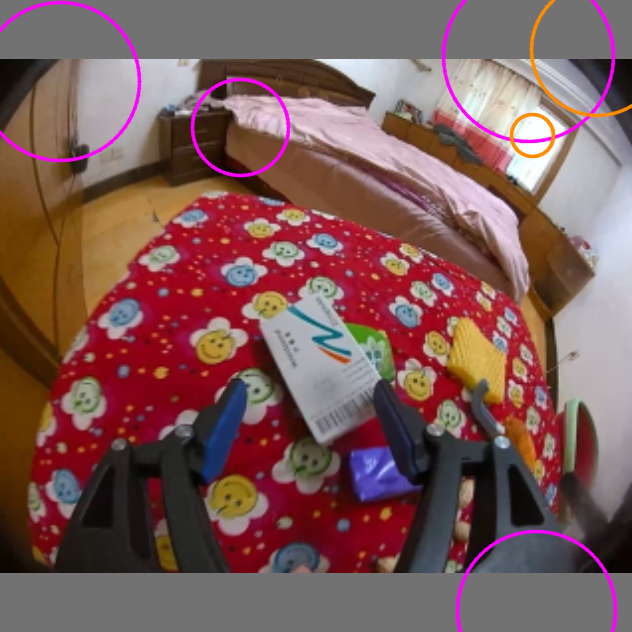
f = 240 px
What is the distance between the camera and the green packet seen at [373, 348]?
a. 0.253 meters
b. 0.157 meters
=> b
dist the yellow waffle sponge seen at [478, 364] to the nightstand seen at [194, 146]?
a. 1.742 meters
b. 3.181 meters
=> a
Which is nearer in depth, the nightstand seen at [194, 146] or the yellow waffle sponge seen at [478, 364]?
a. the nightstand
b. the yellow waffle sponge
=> b
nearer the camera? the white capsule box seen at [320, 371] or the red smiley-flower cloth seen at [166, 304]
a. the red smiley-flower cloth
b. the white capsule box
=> b
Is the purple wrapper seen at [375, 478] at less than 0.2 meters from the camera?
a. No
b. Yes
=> b
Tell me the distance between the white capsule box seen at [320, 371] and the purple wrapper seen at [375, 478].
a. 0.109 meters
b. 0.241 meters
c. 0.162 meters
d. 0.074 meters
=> d
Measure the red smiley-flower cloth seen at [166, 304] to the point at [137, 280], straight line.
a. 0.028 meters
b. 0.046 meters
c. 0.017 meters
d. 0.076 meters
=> b
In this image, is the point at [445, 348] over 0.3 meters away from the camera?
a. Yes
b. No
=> b
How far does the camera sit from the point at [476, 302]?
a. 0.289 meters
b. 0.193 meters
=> a
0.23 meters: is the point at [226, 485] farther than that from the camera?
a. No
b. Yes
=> a
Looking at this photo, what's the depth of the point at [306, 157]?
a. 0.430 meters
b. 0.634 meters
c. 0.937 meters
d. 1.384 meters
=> c
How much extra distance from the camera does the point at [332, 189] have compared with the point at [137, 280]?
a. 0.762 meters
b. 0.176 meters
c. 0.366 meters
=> a
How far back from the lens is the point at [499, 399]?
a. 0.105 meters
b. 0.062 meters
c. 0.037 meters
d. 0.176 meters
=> d
